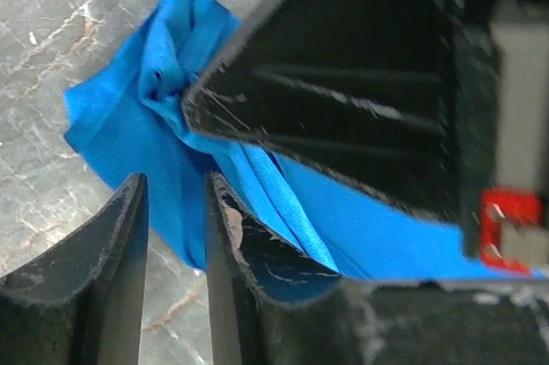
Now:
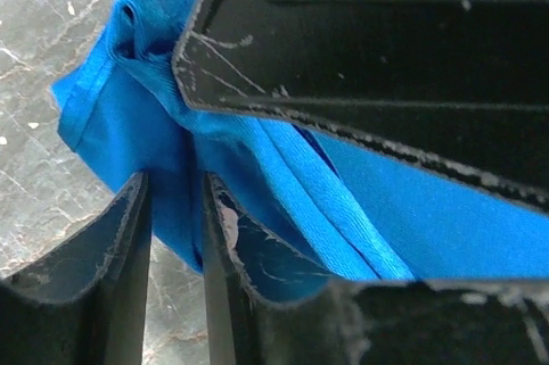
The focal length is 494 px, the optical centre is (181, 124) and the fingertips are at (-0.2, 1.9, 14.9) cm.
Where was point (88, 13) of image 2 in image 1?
[49, 43]
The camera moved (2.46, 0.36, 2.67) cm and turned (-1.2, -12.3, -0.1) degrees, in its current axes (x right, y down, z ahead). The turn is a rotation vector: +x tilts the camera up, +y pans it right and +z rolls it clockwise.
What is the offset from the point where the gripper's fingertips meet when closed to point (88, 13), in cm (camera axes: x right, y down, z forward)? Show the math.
Same point in image 1: (49, 43)
Lens distortion: small
Corrected for the turn = (49, 43) rotated by (1.2, 12.3, 0.1) degrees = (158, 35)
Parallax in x = 158 - 88 = 70 px
Pixels from centre = 158 - 181 = -23 px
Depth = (focal length · move right - pixels from centre · move ahead) / parallax = (494 · 2.46 - (-23) · 2.67) / 70 = (1215.24 - (-61.41)) / 70 = 1276.65 / 70 = 18.2 cm
Right of the camera = (x - centre x) · depth / focal length = (88 - 181) · 18.2 / 494 = -3.4 cm
Down from the camera = (y - centre y) · depth / focal length = (13 - 124) · 18.2 / 494 = -4.1 cm
From the fingertips = (right, down, depth) - fingertips = (-3.4, -4.1, 18.2) - (-0.2, 1.9, 14.9) = (-3.2, -6.0, 3.3) cm
Would closing now pinch that exact spot? no
